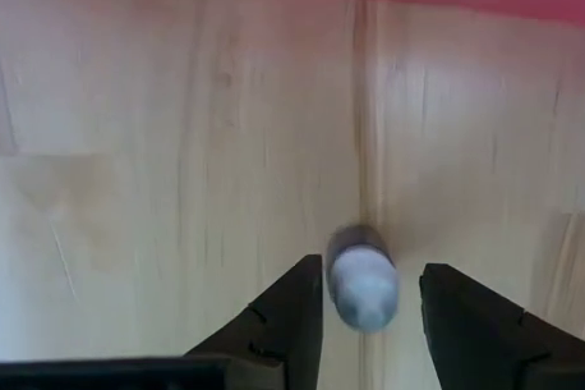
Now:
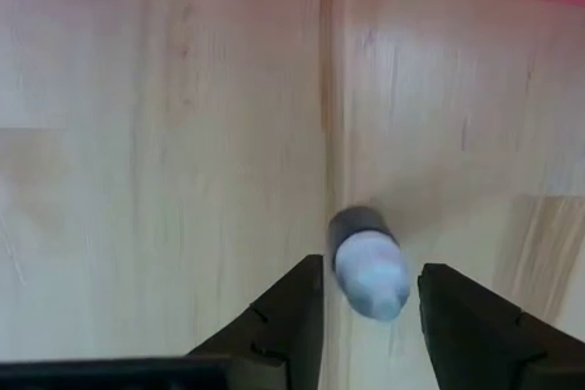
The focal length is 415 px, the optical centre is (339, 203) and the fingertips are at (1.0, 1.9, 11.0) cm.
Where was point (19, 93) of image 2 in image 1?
[80, 122]
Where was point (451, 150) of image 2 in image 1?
[481, 167]
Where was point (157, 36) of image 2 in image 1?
[204, 65]
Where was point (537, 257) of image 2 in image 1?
[572, 274]
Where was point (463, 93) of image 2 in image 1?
[492, 113]
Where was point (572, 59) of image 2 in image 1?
out of view
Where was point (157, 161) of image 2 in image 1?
[202, 181]
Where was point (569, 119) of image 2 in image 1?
out of view
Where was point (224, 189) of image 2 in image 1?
[262, 206]
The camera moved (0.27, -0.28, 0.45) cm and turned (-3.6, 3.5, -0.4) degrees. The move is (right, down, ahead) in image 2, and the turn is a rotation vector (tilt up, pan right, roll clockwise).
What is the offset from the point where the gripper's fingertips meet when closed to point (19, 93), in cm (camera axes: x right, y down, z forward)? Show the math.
Match in image 1: (80, 122)
Lens distortion: small
With the camera's turn undone = (80, 122) rotated by (3.6, -3.5, 0.4) degrees = (40, 89)
Disparity in x = 40 - 19 = 21 px
Pixels from centre = 40 - 339 = -299 px
Depth = (focal length * move right - pixels from centre * move ahead) / disparity = (415 * 0.27 - (-299) * 0.45) / 21 = (112.05 - (-134.55)) / 21 = 246.6 / 21 = 11.7 cm
Right of the camera = (x - centre x) * depth / focal length = (19 - 339) * 11.7 / 415 = -9.0 cm
Down from the camera = (y - centre y) * depth / focal length = (93 - 203) * 11.7 / 415 = -3.1 cm
From the fingertips = (right, down, depth) - fingertips = (-9.0, -3.1, 11.7) - (1.0, 1.9, 11.0) = (-10.0, -5.0, 0.7) cm
Between the fingers? no
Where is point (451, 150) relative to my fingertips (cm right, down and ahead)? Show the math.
Match in image 1: (481, 167)
Lens distortion: small
With the camera's turn undone = (481, 167) rotated by (3.6, -3.5, 0.4) degrees = (454, 142)
Disparity in y = 142 - 150 = -8 px, too small to triangulate
Estimated depth: about 12.6 cm
Right of the camera = (x - centre x) * depth / focal length = (451 - 339) * 12.6 / 415 = 3.4 cm
Down from the camera = (y - centre y) * depth / focal length = (150 - 203) * 12.6 / 415 = -1.6 cm
From the fingertips = (right, down, depth) - fingertips = (3.4, -1.6, 12.6) - (1.0, 1.9, 11.0) = (2.4, -3.5, 1.6) cm
Between the fingers? no
